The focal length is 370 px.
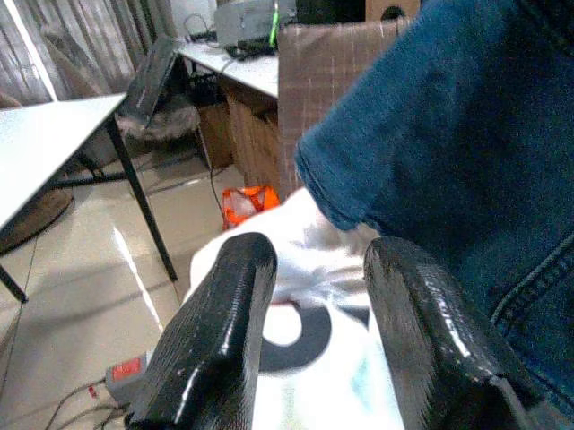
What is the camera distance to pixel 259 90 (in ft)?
2.770

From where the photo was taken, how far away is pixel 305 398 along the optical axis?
0.211 meters

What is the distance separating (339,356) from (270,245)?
156 millimetres

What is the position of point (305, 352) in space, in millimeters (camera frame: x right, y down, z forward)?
(10, 87, 230)

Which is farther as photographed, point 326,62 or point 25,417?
point 25,417

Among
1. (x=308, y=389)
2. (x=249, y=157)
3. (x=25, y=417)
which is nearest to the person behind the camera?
(x=308, y=389)

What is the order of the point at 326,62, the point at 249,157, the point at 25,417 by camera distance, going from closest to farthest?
the point at 326,62 → the point at 25,417 → the point at 249,157

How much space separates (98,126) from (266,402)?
2.509 ft

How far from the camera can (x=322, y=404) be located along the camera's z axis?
0.209m

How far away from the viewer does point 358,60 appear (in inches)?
19.52

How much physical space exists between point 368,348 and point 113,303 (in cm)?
107.3

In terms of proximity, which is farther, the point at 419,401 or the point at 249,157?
the point at 249,157

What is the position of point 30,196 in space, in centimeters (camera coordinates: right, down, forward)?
(-38.3, -2.8, 53.8)

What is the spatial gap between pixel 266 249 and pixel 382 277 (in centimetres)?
3.0

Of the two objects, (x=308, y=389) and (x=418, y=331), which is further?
(x=308, y=389)

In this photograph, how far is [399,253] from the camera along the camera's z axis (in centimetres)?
8.4

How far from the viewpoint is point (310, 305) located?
256mm

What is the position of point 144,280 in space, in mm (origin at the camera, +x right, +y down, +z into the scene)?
(-465, 212, 1175)

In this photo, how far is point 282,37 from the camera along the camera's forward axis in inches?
19.51

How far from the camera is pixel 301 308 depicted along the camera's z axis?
25.6cm

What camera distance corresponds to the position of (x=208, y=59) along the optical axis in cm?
118.3

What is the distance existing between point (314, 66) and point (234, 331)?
0.494m

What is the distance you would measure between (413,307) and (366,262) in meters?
0.038
